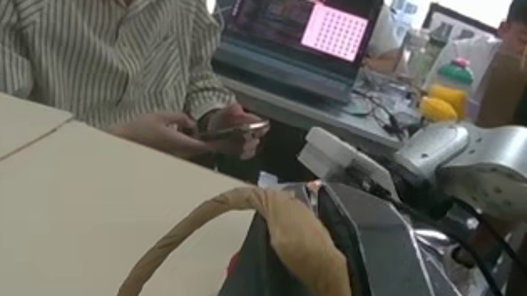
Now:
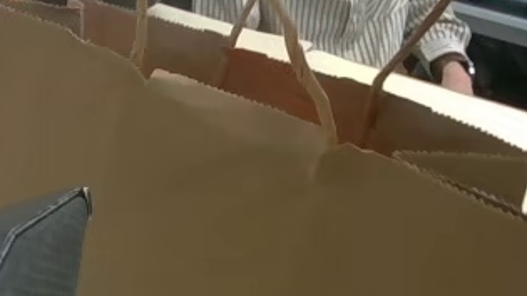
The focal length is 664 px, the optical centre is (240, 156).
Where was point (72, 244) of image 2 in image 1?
on the gripper
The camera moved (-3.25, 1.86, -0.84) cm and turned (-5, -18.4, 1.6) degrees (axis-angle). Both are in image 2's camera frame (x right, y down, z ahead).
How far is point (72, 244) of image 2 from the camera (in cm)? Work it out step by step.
In image 1: it moves with the camera, so can't triangulate
Estimated depth ≈ 9.3 cm
